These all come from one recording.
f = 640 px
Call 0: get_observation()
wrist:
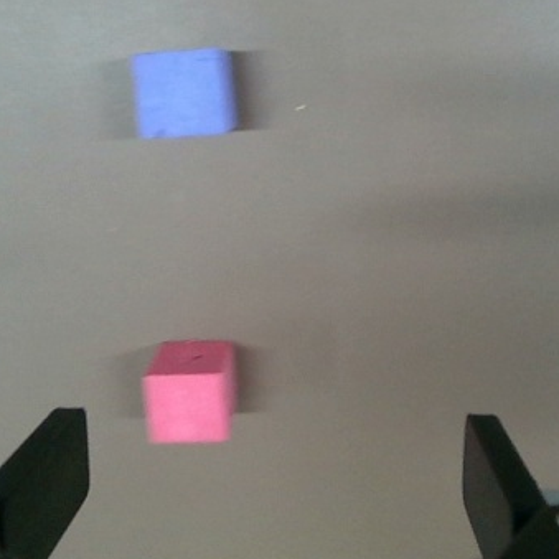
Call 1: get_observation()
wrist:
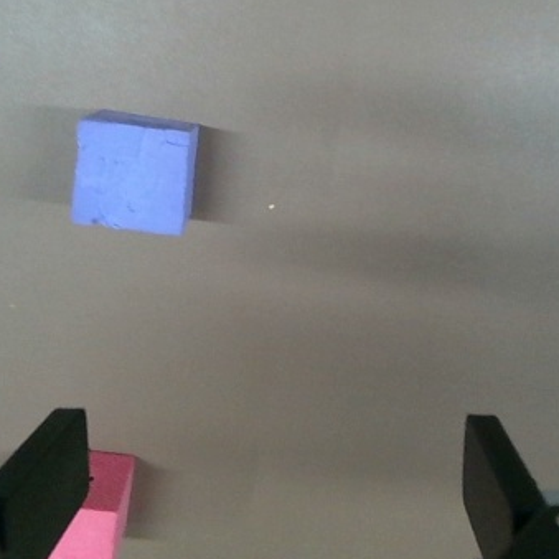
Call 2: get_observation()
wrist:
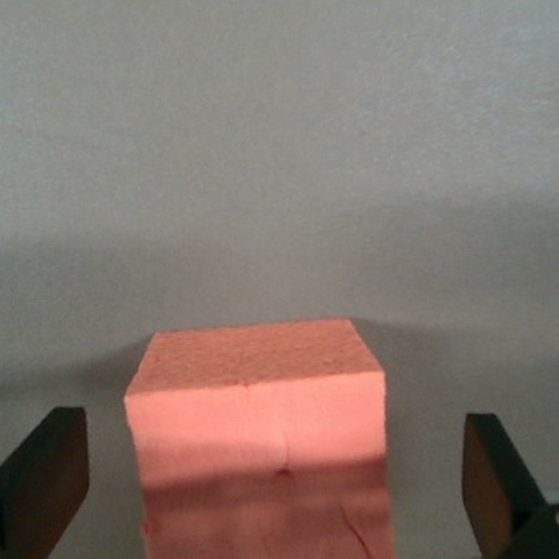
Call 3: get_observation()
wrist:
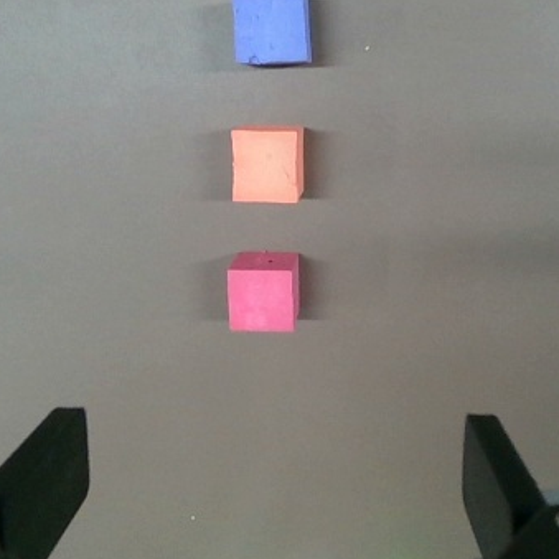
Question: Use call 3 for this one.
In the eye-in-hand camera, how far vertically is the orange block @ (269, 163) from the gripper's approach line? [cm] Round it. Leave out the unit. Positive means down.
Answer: -7

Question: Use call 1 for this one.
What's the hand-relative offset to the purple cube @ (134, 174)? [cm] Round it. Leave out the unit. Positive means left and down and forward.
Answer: 9, -6, 19

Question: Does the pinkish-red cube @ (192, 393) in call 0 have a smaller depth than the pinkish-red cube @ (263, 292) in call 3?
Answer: Yes

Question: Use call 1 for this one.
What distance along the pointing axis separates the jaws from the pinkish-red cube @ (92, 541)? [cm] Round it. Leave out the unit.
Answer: 22

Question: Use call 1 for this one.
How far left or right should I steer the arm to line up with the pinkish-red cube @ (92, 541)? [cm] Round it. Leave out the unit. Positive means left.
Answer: 13

